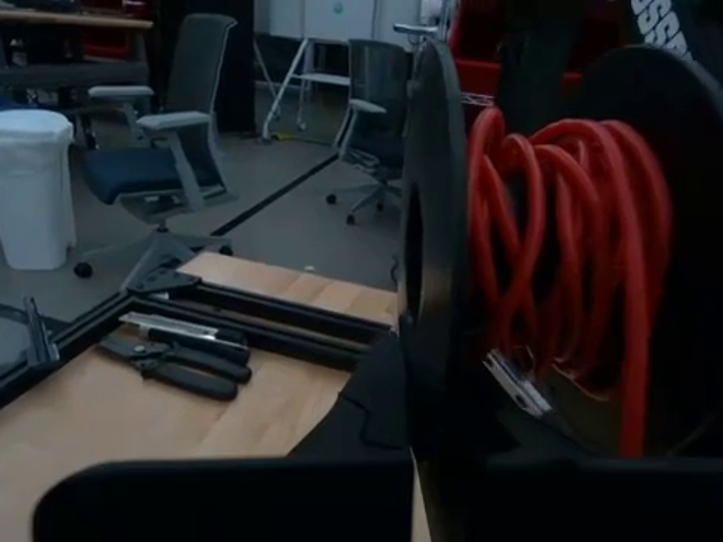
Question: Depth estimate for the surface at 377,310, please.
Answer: 0.60 metres from the camera.

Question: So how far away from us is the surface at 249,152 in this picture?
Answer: It's roughly 4.18 metres from the lens.

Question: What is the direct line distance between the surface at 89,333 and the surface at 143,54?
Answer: Straight line: 3.80 metres.

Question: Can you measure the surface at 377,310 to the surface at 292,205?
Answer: 2.61 metres

